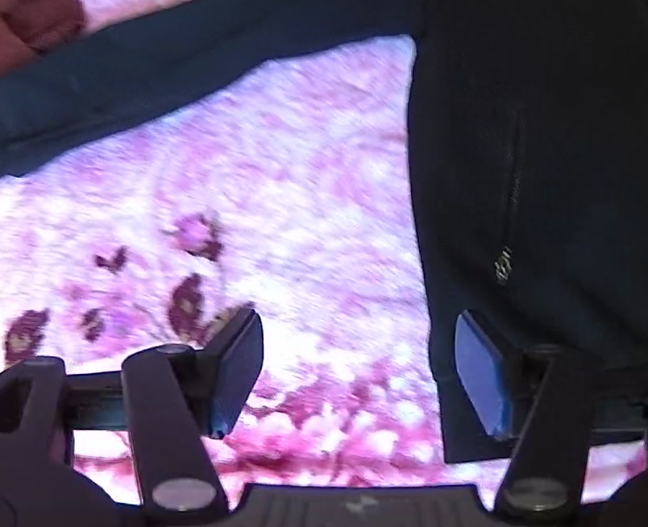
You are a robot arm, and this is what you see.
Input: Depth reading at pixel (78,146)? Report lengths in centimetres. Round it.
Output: 49
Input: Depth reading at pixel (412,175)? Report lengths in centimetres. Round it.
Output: 46
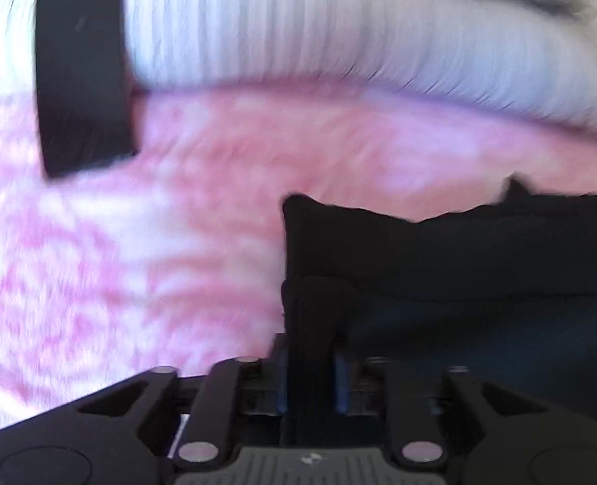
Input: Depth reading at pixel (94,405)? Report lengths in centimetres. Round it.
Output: 7
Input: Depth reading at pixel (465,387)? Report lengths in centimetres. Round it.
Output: 8
